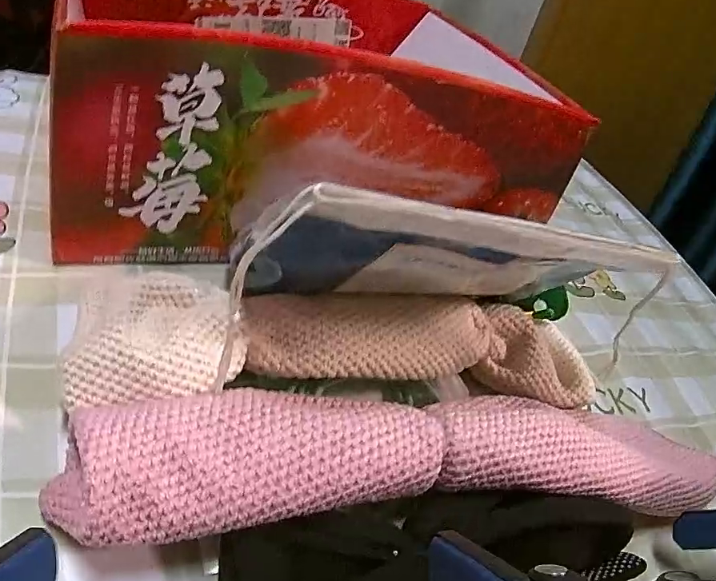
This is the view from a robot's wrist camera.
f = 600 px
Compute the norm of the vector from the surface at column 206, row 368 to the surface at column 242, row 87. 127 mm
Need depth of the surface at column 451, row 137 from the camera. 313 mm
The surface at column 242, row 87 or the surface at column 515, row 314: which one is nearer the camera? The surface at column 242, row 87
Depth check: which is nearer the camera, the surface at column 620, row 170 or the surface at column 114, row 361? The surface at column 114, row 361
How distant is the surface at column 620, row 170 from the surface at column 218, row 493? 888 mm
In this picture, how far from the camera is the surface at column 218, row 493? 168 mm
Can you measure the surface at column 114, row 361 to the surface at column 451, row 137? 208 mm
